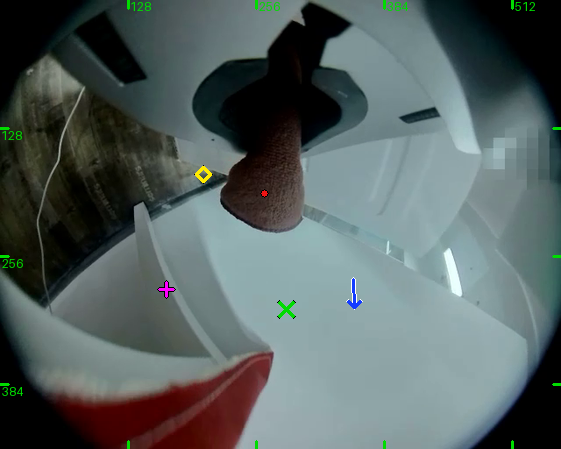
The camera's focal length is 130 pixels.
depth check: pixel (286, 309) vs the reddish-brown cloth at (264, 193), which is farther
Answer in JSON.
{"answer": "pixel (286, 309)"}

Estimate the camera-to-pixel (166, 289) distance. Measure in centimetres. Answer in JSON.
{"answer_cm": 18.9}

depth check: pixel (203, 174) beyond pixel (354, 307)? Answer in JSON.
{"answer": true}

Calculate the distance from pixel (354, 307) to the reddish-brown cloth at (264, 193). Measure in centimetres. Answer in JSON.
{"answer_cm": 29.8}

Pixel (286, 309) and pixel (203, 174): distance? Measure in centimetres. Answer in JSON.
{"answer_cm": 70.0}

